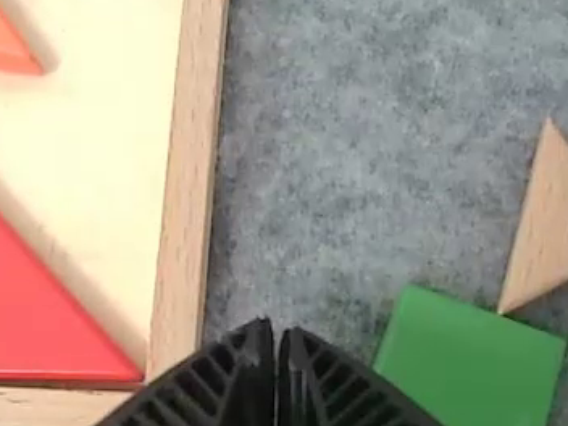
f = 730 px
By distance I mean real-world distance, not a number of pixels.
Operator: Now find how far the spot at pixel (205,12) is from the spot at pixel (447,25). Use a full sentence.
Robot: distance from the spot at pixel (447,25) to the spot at pixel (205,12) is roughly 5.9 centimeters
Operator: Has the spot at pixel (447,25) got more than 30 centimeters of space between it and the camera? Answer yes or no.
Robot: no
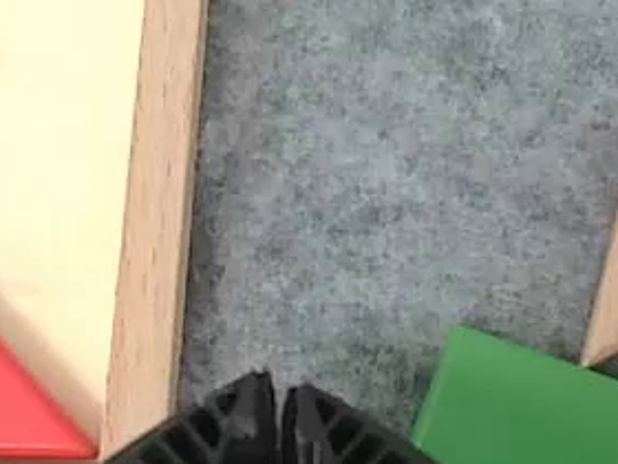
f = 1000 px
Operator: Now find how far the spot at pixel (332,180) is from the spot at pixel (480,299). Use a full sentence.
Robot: distance from the spot at pixel (480,299) to the spot at pixel (332,180) is roughly 3.2 centimeters
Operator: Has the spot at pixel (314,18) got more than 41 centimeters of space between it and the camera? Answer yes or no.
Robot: no
